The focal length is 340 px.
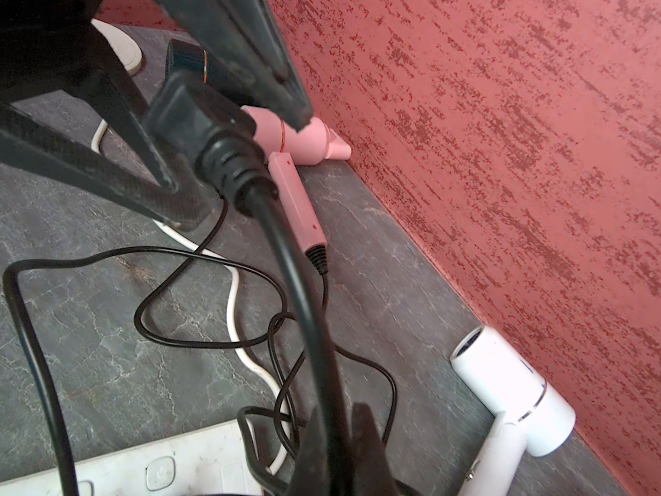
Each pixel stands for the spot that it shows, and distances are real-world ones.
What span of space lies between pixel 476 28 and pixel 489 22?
0.016 m

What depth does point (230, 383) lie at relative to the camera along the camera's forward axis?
11.71 inches

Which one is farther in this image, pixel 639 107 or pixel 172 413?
pixel 639 107

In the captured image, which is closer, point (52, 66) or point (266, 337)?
point (52, 66)

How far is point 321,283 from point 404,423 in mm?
159

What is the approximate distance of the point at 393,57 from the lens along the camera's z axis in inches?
19.11

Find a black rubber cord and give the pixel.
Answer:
[306, 314]

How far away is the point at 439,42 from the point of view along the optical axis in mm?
433

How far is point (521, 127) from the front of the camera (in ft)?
1.301

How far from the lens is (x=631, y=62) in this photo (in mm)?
315

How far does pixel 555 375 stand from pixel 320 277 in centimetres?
34.5

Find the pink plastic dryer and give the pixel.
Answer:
[298,196]

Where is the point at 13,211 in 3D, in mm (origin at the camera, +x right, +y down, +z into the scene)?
(-269, -30, 302)

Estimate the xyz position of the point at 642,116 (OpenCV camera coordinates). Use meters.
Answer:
(0.307, -0.121, 0.321)

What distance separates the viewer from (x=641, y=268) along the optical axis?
35.9 cm

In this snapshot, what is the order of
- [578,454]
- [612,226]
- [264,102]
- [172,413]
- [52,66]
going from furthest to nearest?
1. [578,454]
2. [612,226]
3. [172,413]
4. [52,66]
5. [264,102]

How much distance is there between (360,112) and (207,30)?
51.2cm

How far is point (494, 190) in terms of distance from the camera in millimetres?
441

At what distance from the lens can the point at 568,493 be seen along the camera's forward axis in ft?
1.247
